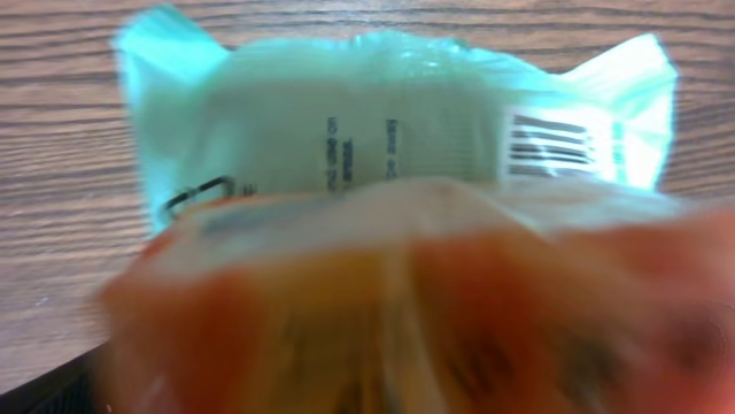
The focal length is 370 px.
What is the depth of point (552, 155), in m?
0.159
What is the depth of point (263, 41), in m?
0.138
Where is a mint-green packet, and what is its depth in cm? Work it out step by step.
Pixel: (287, 115)
Endpoints: (132, 121), (676, 73)
Span in pixels = sqrt((676 - 132)^2 + (121 - 73)^2) = 546 px
True span: about 22.2 cm
Distance from the camera = focal length * true span / span in pixels = 370 * 22.2 / 546 = 15.0 cm
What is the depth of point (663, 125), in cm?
16.1
